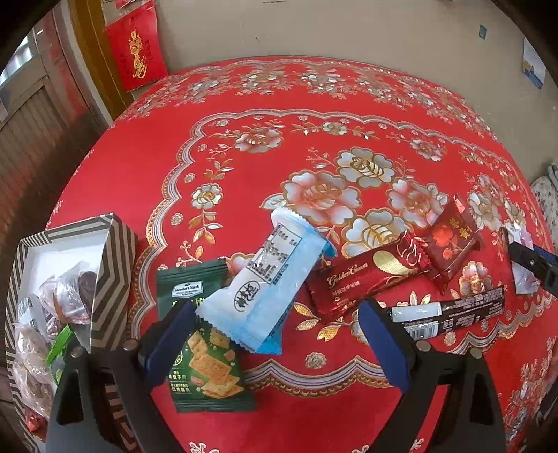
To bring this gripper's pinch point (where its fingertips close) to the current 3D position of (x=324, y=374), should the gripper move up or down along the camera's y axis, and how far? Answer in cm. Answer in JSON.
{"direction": "down", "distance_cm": 4.3}

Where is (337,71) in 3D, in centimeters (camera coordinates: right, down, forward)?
(11.9, -32.4, 30.4)

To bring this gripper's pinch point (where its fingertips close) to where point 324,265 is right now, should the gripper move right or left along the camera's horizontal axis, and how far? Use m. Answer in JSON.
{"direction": "right", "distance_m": 0.032}

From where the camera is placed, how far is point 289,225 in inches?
4.75

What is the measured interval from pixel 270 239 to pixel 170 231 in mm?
88

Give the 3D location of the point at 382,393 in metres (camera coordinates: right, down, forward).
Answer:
(0.066, 0.094, 0.094)

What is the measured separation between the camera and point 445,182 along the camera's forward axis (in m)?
0.168

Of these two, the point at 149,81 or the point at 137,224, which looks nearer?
the point at 137,224

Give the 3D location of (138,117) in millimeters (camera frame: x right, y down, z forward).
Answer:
(-231, -208, 262)

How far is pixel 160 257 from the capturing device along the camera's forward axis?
14.2 centimetres

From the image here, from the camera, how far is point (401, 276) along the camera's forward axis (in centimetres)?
11.6

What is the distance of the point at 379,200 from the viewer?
0.157m

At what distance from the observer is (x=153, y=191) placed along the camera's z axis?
174mm

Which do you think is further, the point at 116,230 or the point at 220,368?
the point at 116,230

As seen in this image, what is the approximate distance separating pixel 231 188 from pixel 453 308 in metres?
0.192

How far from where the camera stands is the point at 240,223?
0.498ft

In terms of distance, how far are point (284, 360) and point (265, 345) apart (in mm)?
23

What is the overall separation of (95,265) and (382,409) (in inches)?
9.48

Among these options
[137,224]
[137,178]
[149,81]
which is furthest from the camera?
[149,81]

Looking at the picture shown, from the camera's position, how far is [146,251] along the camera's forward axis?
5.71 inches

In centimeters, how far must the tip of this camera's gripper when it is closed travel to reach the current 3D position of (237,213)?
6.7

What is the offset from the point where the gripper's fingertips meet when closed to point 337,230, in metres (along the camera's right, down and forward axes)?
(0.044, -0.042, 0.016)

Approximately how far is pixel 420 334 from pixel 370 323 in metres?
0.048

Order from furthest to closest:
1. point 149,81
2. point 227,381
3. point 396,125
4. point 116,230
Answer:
point 149,81, point 396,125, point 116,230, point 227,381

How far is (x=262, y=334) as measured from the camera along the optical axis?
95 millimetres

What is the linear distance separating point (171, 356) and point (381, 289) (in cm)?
11.9

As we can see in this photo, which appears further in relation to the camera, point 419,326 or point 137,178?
point 137,178
